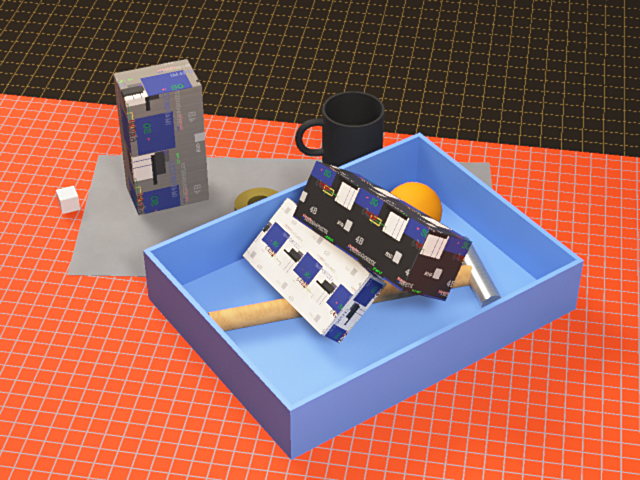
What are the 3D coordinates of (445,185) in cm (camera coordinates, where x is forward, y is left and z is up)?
(171.0, -15.8, 6.9)

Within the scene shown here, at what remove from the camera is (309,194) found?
1571mm

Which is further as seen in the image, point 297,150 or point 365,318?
point 297,150

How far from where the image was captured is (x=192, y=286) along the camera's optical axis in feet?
5.285

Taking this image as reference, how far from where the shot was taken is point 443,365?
1.484 meters

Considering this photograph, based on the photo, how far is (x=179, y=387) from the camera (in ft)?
4.891

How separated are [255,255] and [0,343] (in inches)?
12.14

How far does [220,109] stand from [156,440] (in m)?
2.054

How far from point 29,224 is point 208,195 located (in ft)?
0.745

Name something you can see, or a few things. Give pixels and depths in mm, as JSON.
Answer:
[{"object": "mug", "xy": [346, 137], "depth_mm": 1732}]

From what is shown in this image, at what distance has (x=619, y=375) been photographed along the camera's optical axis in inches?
59.26

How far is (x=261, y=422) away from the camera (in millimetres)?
1442

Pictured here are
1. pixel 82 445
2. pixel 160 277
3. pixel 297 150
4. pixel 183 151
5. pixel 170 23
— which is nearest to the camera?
pixel 82 445

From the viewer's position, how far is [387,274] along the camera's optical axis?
145.2 centimetres

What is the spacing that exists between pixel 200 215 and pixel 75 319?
0.231 meters

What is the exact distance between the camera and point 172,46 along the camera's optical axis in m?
3.637

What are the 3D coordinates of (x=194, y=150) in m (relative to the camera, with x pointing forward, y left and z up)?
(1.683, 0.155, 0.111)

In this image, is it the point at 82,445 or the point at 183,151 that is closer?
the point at 82,445
